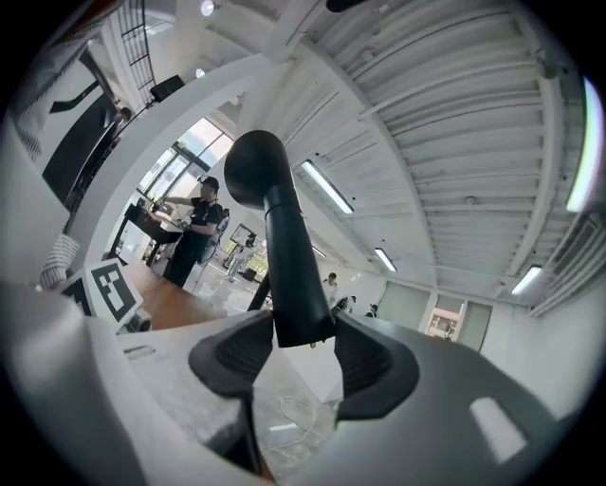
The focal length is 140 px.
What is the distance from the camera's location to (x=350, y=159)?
1.828 meters

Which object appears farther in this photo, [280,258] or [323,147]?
[323,147]

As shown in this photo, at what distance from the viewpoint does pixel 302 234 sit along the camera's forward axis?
0.110 m

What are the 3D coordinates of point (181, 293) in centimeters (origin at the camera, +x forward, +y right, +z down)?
(61.1, -65.0, 27.1)

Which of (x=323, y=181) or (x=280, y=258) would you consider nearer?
(x=280, y=258)

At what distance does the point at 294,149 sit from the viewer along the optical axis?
219.5 cm

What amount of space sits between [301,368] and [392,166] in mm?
2885

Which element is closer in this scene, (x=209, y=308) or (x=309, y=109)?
(x=209, y=308)

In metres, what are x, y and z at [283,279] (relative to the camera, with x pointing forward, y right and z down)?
(0.100, -0.014, 0.026)

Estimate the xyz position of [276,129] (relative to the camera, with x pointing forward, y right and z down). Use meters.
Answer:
(1.959, -0.437, -1.845)

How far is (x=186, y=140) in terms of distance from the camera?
3699 mm

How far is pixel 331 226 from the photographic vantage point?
3583 millimetres

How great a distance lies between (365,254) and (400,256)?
1.025 metres

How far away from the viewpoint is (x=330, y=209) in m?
3.288

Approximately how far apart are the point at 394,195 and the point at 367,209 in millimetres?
681

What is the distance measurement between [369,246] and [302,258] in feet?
13.773

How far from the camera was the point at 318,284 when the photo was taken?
4.04 inches

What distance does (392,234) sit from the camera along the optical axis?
2.785 meters

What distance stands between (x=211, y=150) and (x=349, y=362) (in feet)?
21.174

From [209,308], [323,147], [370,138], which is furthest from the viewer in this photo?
[323,147]

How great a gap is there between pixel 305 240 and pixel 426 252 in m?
3.603

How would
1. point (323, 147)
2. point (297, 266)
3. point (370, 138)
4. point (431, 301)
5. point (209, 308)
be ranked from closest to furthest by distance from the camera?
point (297, 266), point (209, 308), point (370, 138), point (323, 147), point (431, 301)

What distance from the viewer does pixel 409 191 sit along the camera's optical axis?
60.28 inches
